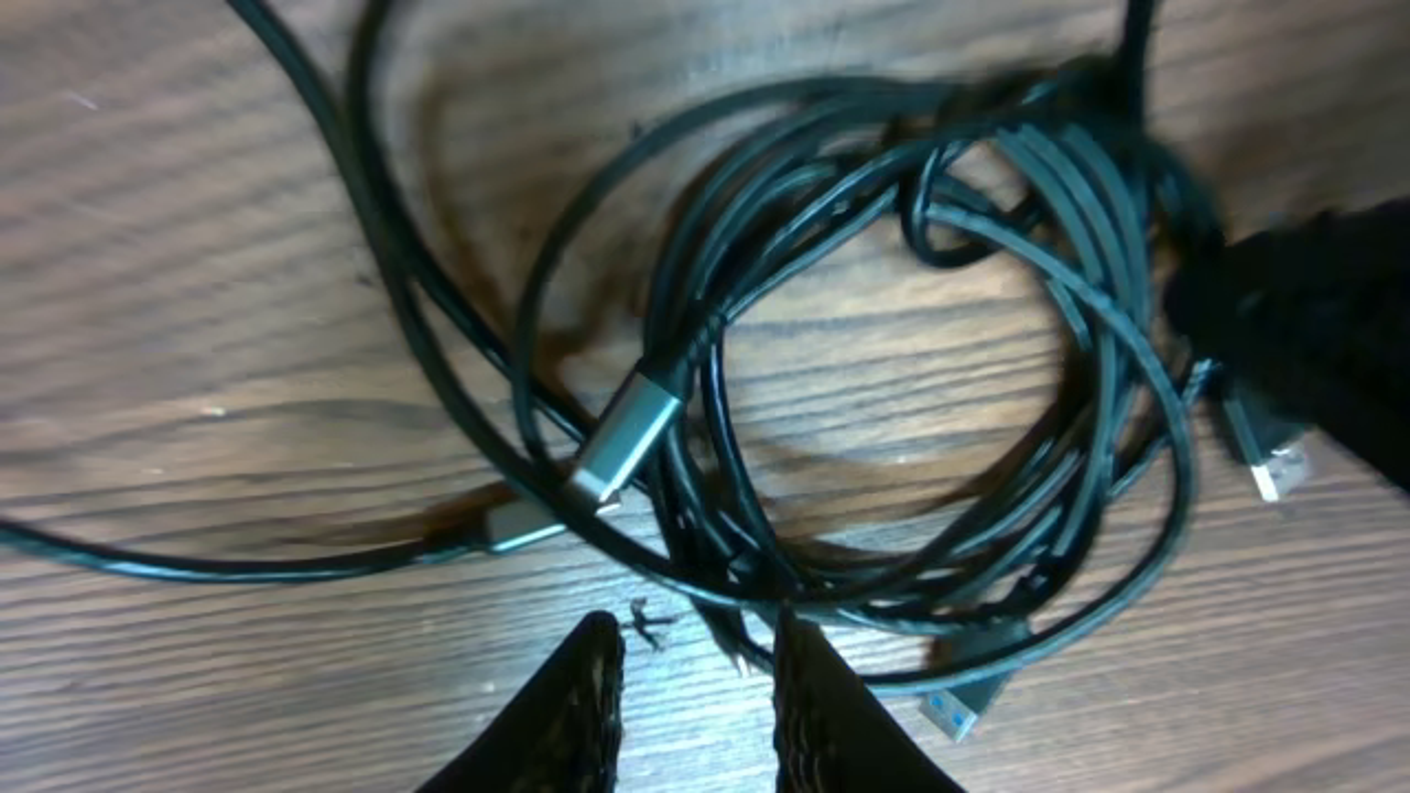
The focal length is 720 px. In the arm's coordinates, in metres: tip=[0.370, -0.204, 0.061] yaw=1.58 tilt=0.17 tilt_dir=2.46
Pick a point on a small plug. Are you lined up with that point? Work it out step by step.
Small plug: pixel (952, 705)
Going straight down, the gripper lands at: (673, 480)
Error right in the image ≈ 0.071 m
Error up in the image ≈ -0.069 m
Image right, in the arm's axes = (cos(yaw), sin(yaw)) = (cos(1.58), sin(1.58)) = (-0.009, 1.000)
Image up, in the arm's axes = (-sin(yaw), cos(yaw)) = (-1.000, -0.009)
Move = error right × image right + error up × image up = 0.071 × (-0.009, 1.000) + (-0.069) × (-1.000, -0.009) = (0.068, 0.072) m
New position = tip + move = (0.370, -0.204) + (0.068, 0.072) = (0.438, -0.132) m
Length of the move = √(0.068² + 0.072²) = 0.099 m
Lined up (within 0.02 m)? 0.099 ≥ 0.02, so no
